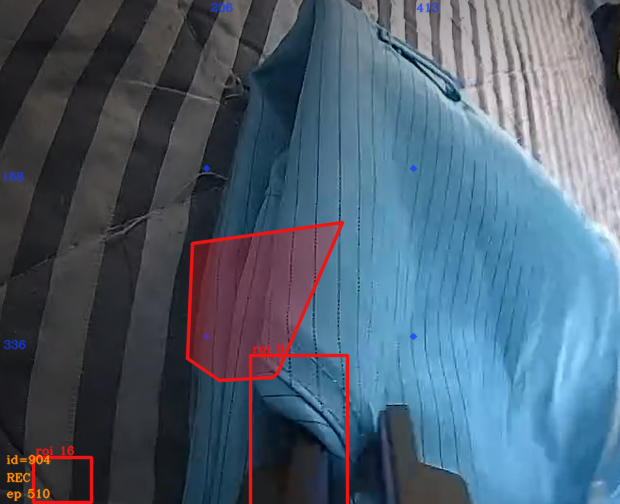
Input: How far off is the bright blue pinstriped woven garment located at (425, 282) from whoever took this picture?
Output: Roughly 16.9 centimetres from the viewpoint.
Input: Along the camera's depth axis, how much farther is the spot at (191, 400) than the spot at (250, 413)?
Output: Close to 2.6 centimetres.
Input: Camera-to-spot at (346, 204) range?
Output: 16.0 centimetres from the camera.
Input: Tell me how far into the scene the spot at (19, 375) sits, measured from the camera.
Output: Somewhere near 13.2 centimetres.
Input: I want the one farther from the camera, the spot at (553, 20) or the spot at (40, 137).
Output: The spot at (553, 20) is farther.
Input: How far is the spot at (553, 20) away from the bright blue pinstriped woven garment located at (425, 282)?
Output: About 55.7 centimetres apart.
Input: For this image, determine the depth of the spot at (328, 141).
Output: Roughly 16.7 centimetres.
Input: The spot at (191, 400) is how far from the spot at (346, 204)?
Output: Estimated: 7.1 centimetres.
